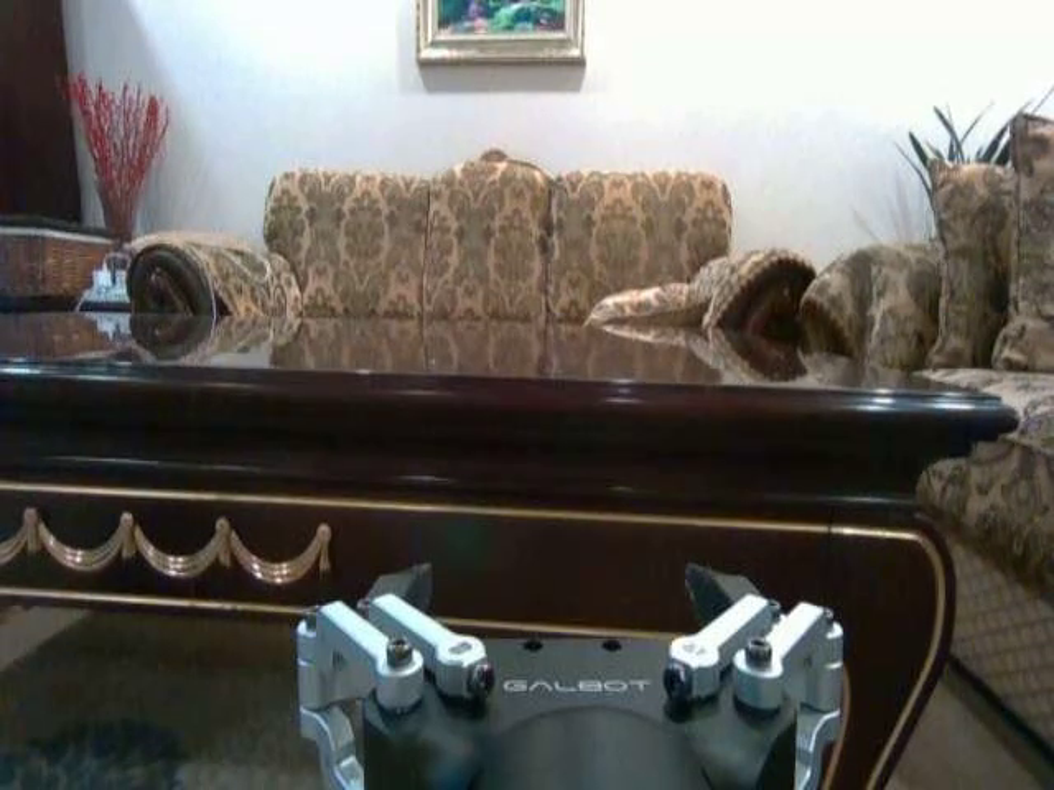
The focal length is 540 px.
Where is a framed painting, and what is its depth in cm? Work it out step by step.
Location: (557, 33)
Opposite edges: (419, 32), (583, 32)
Span in the image = 583 - 419 = 164 px
Real span: about 76.1 cm
Depth = focal length * real span / span in the image = 540 * 76.1 / 164 = 250.6 cm
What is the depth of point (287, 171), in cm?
236.2
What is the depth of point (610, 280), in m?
2.180
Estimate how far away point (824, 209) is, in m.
2.444
